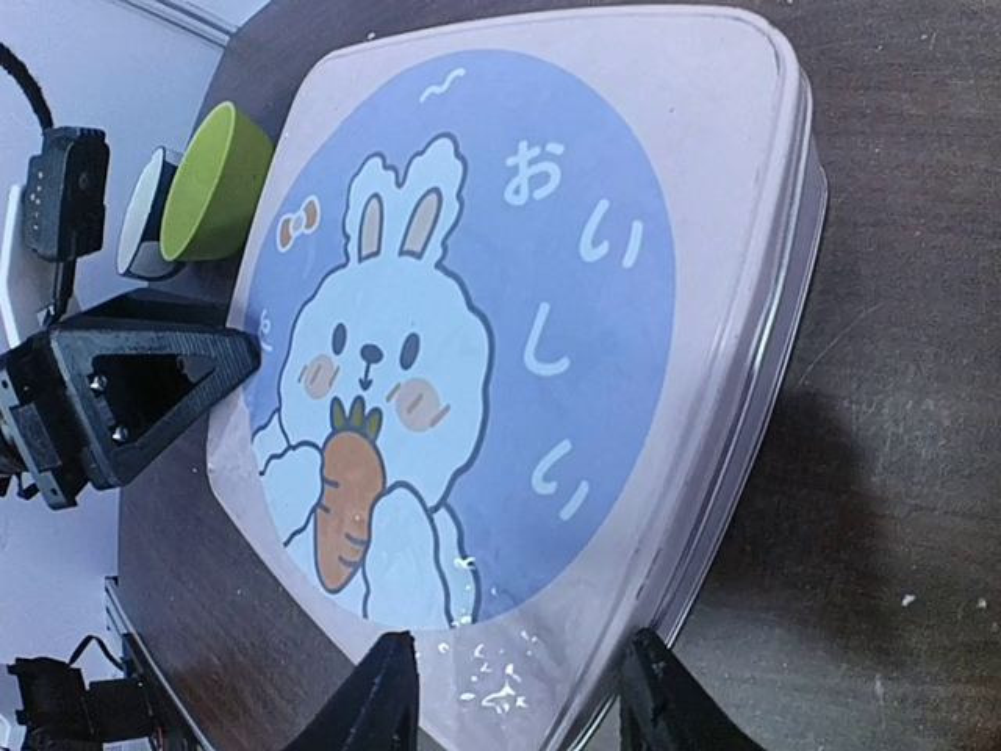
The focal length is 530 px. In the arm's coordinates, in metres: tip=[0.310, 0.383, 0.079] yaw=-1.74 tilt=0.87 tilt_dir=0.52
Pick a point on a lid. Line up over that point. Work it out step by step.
Lid: at (509, 274)
Spot straight below the gripper: (537, 647)
Gap right in the image ~ -0.003 m
Gap up in the image ~ 0.080 m
Image right, in the arm's axes = (cos(yaw), sin(yaw)) = (cos(-1.74), sin(-1.74)) = (-0.168, -0.986)
Image up, in the arm's axes = (-sin(yaw), cos(yaw)) = (0.986, -0.168)
Move = gap right * image right + gap up * image up = -0.003 * (-0.168, -0.986) + 0.080 * (0.986, -0.168) = (0.079, -0.010) m
Goal = tip + move = (0.310, 0.383) + (0.079, -0.010) = (0.389, 0.373) m
Distance to move = sqrt(0.079**2 + (-0.010)**2) = 0.080 m
Lined up to begin with (within 0.02 m)? 0.080 >= 0.02, so no
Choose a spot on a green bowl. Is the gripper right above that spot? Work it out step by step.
Green bowl: at (221, 176)
Spot straight below the gripper: (537, 647)
Gap right in the image ~ -0.212 m
Gap up in the image ~ 0.205 m
Image right, in the arm's axes = (cos(yaw), sin(yaw)) = (cos(-1.74), sin(-1.74)) = (-0.168, -0.986)
Image up, in the arm's axes = (-sin(yaw), cos(yaw)) = (0.986, -0.168)
Move = gap right * image right + gap up * image up = -0.212 * (-0.168, -0.986) + 0.205 * (0.986, -0.168) = (0.238, 0.175) m
Goal = tip + move = (0.310, 0.383) + (0.238, 0.175) = (0.548, 0.558) m
Distance to move = sqrt(0.238**2 + 0.175**2) = 0.295 m
Lined up (within 0.02 m)? 0.295 >= 0.02, so no
